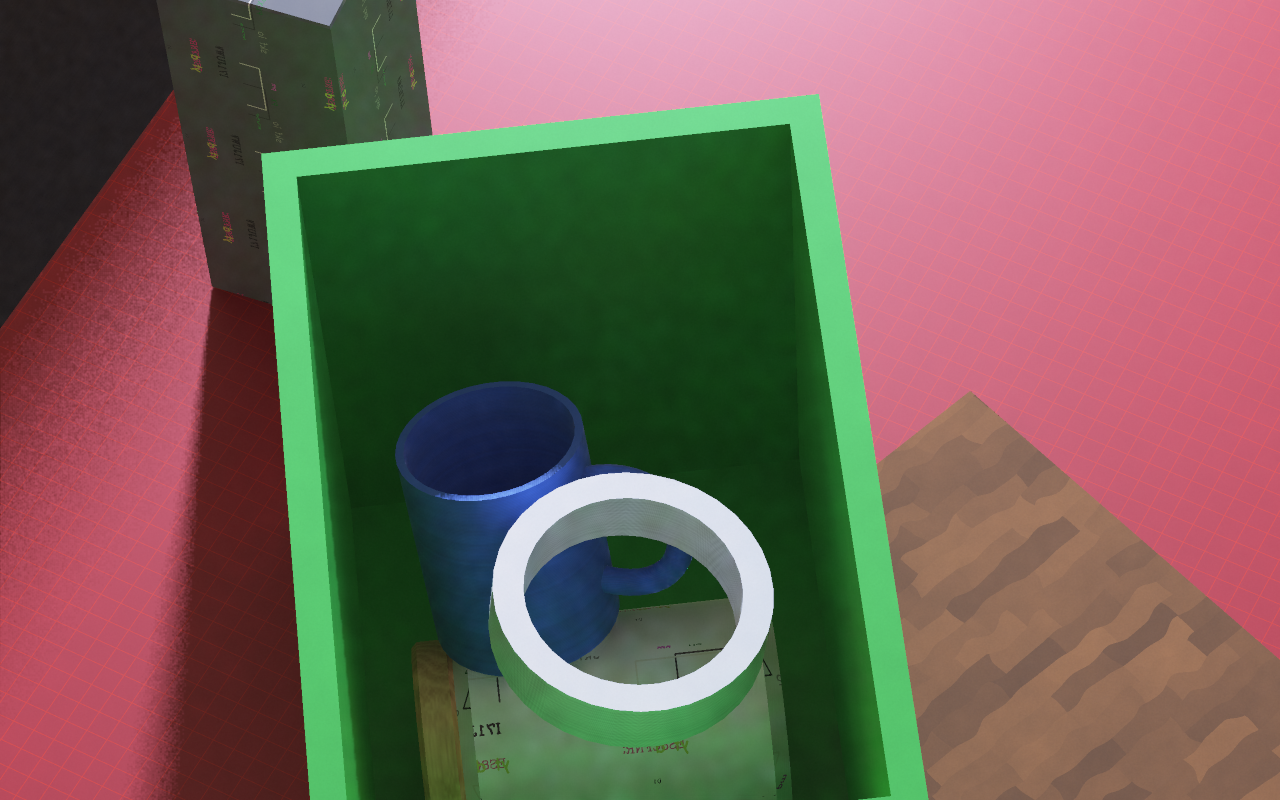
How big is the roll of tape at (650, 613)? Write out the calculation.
True size ≈ 9.7 cm
Edge pixels: (492, 581), (767, 638)
Size in pixels = √((767 − 492)² + (638 − 581)²) = 281 px
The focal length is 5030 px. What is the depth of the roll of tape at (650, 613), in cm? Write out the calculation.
Depth = focal length × true size / size in pixels = 5030 × 9.7 / 281 = 173.6 cm
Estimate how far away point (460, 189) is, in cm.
180.0
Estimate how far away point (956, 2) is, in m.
2.096
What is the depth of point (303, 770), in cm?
190.2
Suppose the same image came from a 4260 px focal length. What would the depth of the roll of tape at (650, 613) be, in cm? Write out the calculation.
Depth = focal length × true size / size in pixels = 4260 × 9.7 / 281 = 147.1 cm
